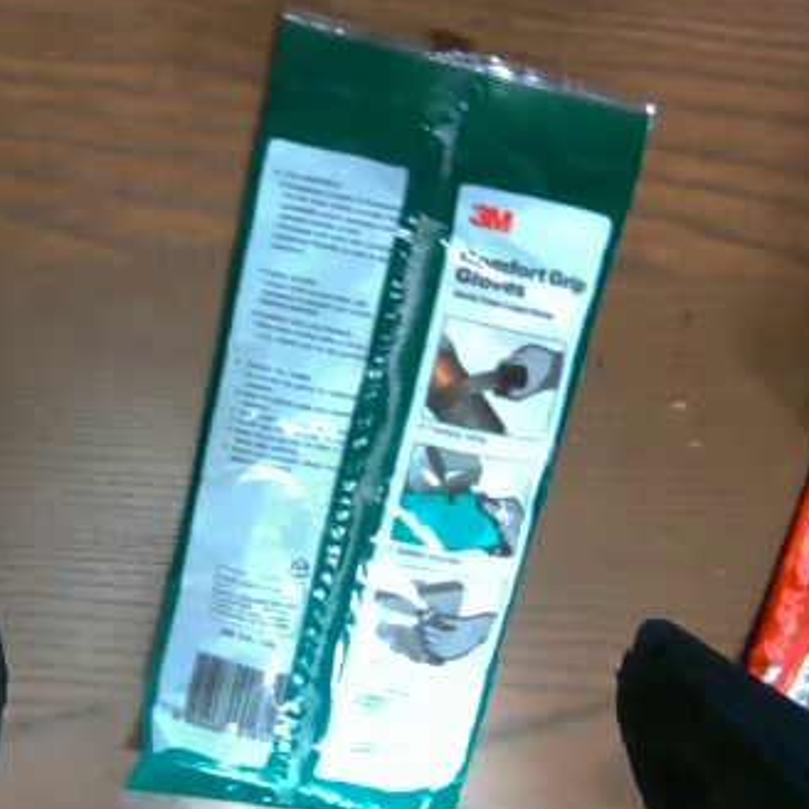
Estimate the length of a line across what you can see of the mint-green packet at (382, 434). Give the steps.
True size ≈ 13.3 cm
Edge pixels: (210, 399), (551, 469)
Size in the image = √((551 − 210)² + (469 − 399)²) = 348 px
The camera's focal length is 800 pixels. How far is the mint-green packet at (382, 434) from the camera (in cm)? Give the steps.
Distance from the camera = focal length × true size / size in the image = 800 × 13.3 / 348 = 30.6 cm
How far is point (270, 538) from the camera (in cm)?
30.2
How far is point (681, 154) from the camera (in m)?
0.301
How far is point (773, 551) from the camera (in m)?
0.333
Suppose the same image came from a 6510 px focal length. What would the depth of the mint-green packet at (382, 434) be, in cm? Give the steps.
Distance from the camera = focal length × true size / size in the image = 6510 × 13.3 / 348 = 248.8 cm
